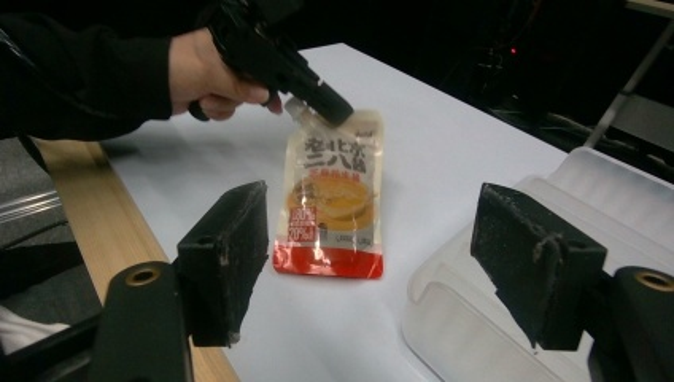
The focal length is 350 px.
Q1. Quick one: depth of the point at column 409, row 158? (Unit: inches) Reply in plain English.
A1. Close to 16.9 inches.

Q2. nearer the camera? the point at column 97, row 34 or the point at column 331, row 29
Reply in plain English.
A2. The point at column 97, row 34, by the look of it.

Q3. For this photo, is the point at column 396, row 80 or the point at column 472, row 336 closer to the camera? Reply in plain English.
A3. The point at column 472, row 336 sits closer.

Q4. What depth does the camera see the point at column 420, row 327 at? (Unit: inches) Reply in plain English.
A4. 8.4 inches from the camera.

Q5. Checking: how far is the point at column 585, row 131 from my camera right now? (Unit: inches) Reply in plain English.
A5. Approximately 72.1 inches.

